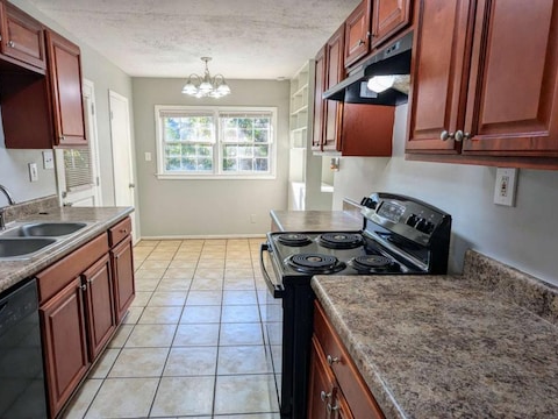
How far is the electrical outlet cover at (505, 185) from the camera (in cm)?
116.9
